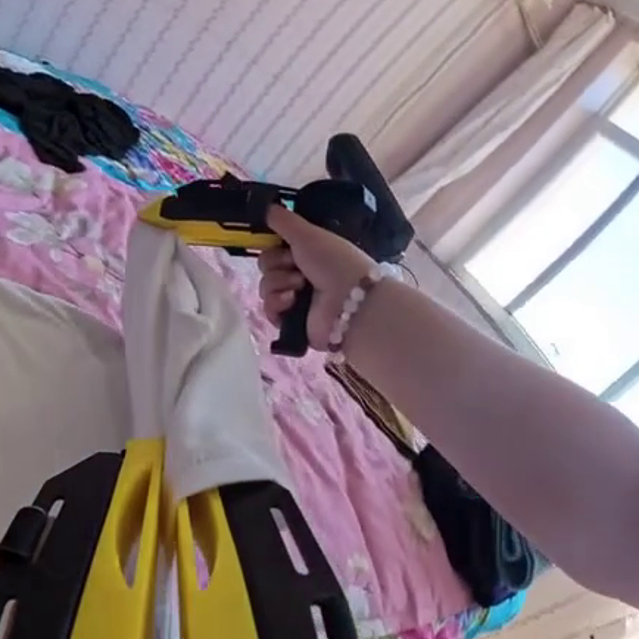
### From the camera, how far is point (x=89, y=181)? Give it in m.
0.714m, roughly.

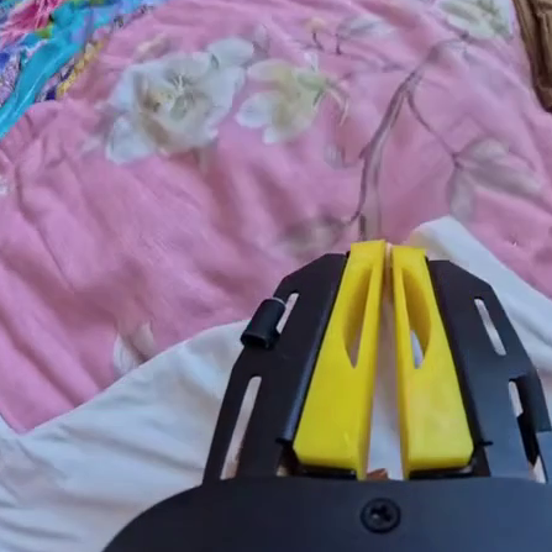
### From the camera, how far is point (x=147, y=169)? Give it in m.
0.247m, roughly.

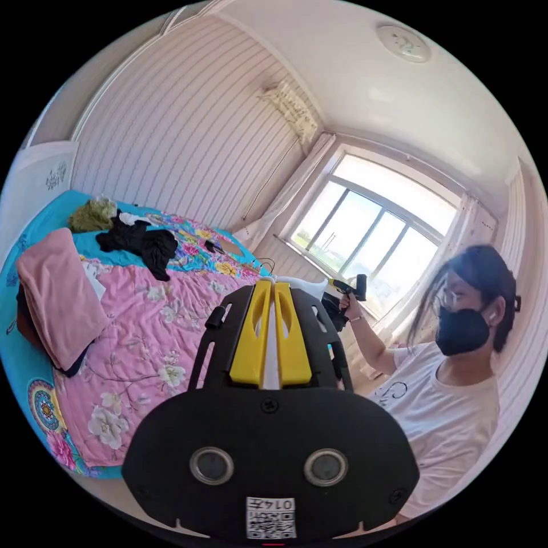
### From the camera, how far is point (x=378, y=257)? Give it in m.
2.158m, roughly.

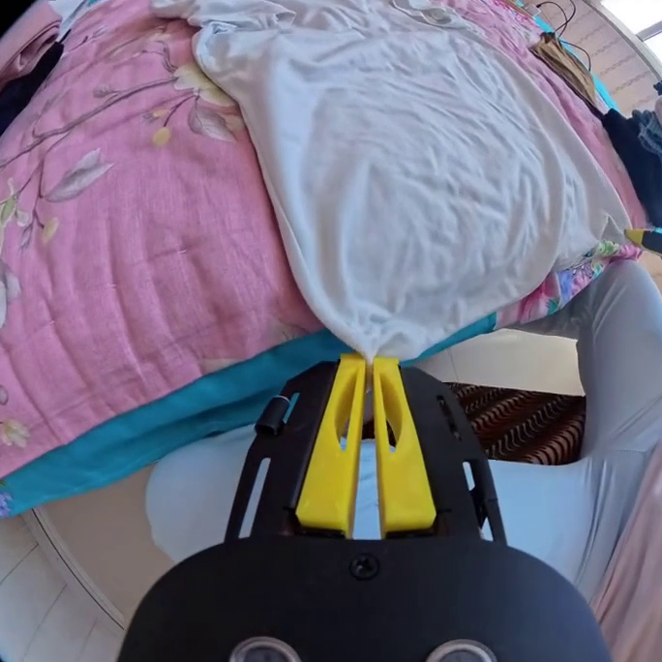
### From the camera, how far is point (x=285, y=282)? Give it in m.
0.193m, roughly.

